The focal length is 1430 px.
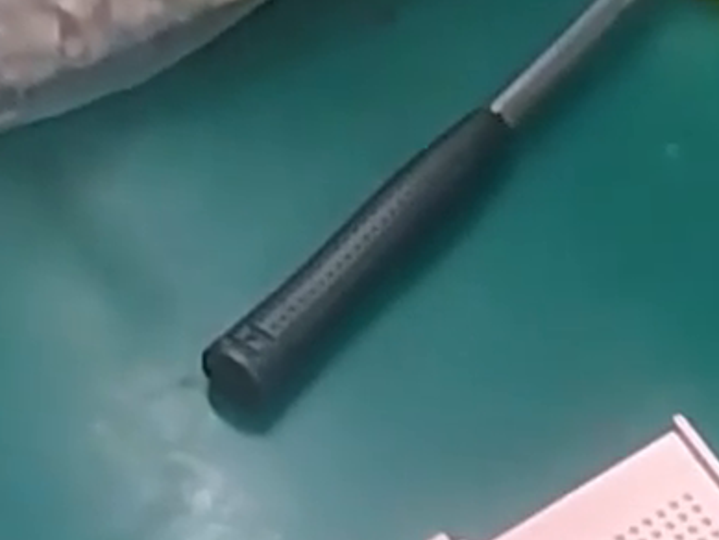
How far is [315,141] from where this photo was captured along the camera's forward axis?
511 mm

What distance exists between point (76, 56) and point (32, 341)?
100 mm

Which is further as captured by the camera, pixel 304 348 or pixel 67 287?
pixel 67 287

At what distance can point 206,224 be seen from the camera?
491 mm

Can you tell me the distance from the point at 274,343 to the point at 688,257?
0.157m

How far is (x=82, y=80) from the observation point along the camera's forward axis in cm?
50.1

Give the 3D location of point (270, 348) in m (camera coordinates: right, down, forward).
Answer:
(-0.026, 0.023, 0.411)

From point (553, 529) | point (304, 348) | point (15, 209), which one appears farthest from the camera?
point (15, 209)

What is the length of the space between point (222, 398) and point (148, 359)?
0.279ft

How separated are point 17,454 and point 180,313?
0.251 ft

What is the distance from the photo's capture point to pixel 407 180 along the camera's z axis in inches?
18.03

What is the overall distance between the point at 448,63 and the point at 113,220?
0.138 meters

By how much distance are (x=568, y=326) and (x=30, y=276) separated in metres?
0.185

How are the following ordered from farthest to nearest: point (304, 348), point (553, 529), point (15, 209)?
point (15, 209), point (304, 348), point (553, 529)

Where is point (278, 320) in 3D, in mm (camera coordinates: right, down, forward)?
(-24, 15, 416)

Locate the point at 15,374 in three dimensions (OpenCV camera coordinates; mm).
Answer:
(-120, 36, 495)

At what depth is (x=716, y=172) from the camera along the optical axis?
0.497 meters

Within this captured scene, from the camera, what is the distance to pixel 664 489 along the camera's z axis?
0.270 metres

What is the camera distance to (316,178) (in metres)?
0.501

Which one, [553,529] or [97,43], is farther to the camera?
[97,43]

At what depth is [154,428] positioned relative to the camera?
1.636 ft

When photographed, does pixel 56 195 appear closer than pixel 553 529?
No

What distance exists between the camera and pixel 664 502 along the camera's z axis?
0.269 meters
